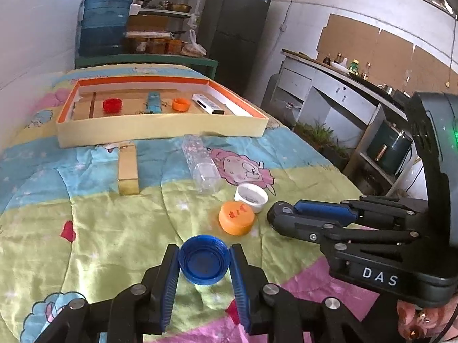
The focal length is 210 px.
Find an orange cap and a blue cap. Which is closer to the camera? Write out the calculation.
Orange cap: at (236, 216), depth ≈ 16.4 cm
Blue cap: at (203, 256), depth ≈ 12.5 cm
Depths: 12.5 < 16.4
Answer: blue cap
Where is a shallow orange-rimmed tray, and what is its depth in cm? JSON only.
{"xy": [83, 123], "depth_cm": 18.9}
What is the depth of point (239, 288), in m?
0.085
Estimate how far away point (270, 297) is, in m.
0.073
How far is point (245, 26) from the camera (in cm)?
162.5
